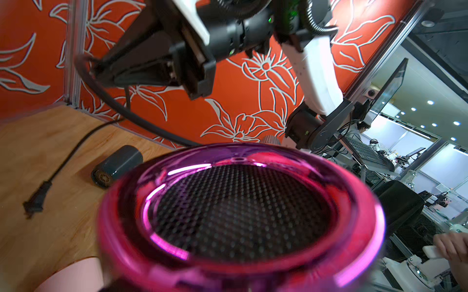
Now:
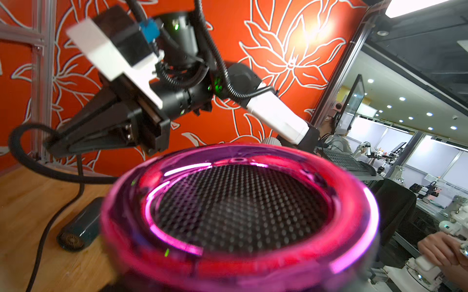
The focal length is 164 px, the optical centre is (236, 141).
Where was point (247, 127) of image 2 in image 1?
[270, 102]
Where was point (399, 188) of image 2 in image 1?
[409, 192]
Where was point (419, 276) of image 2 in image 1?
[419, 272]
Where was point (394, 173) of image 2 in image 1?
[405, 176]
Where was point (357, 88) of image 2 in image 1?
[398, 74]
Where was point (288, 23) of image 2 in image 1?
out of view
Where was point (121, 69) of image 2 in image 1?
out of view
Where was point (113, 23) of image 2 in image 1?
moved
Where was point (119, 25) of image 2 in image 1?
moved
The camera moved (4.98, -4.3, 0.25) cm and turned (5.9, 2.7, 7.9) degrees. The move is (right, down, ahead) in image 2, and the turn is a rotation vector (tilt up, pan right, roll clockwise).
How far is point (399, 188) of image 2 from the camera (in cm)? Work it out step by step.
Match in image 1: (409, 192)
Lens distortion: small
Without the rotation = (409, 192) rotated by (-5.9, -2.7, -7.9) degrees = (404, 184)
Shift in x = 404 − 399 = 5 px, too small to triangulate
Estimated depth ≈ 187.0 cm
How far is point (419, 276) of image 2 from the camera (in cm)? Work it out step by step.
Match in image 1: (419, 272)
Lens distortion: small, but non-square pixels can throw off triangulation
Estimated depth ≈ 67.3 cm
